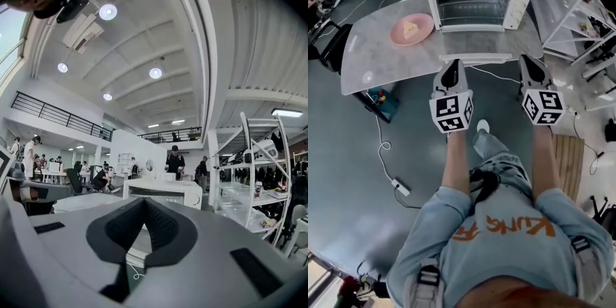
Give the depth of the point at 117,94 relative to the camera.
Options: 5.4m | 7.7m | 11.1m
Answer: 5.4m
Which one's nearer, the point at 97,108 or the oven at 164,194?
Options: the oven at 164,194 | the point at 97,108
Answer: the oven at 164,194
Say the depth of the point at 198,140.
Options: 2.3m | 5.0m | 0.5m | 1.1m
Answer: 5.0m
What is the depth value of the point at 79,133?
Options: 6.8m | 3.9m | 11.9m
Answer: 3.9m
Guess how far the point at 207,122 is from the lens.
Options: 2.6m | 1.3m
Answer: 2.6m
